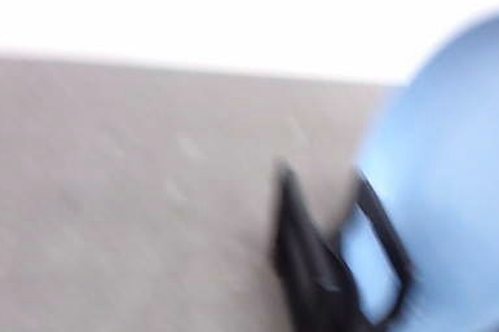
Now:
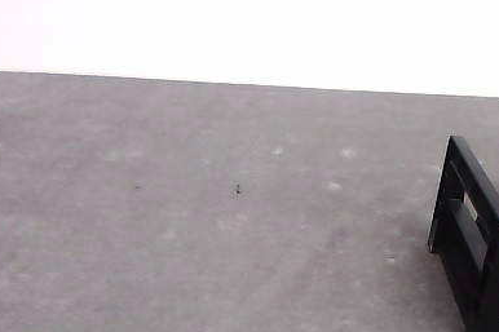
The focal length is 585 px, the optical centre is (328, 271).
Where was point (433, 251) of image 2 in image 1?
[275, 273]
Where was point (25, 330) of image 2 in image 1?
out of view
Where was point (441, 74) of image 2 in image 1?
[287, 56]
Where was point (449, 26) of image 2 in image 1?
[292, 8]
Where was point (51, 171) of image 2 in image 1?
out of view
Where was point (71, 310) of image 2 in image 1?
out of view
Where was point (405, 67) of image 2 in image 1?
[250, 48]
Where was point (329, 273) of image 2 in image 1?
[171, 304]
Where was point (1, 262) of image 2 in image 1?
out of view
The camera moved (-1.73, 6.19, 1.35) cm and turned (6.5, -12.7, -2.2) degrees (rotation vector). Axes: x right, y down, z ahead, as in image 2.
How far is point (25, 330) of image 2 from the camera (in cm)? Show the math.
In image 1: out of view, so can't triangulate
Depth by eye ≈ 31.0 cm
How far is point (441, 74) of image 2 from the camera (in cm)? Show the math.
In image 1: (287, 56)
Lens distortion: small
Without the rotation = (287, 56) rotated by (-6.5, 12.7, 2.2) degrees = (424, 128)
Disparity in y = 128 - 74 = 54 px
Pixels from centre = 128 - 271 = -143 px
Depth = (focal length × move down - pixels from centre × move ahead) / disparity = (585 × 6.19 - (-143) × 1.35) / 54 = (3621.15 - (-193.05)) / 54 = 3814.2 / 54 = 70.6 cm
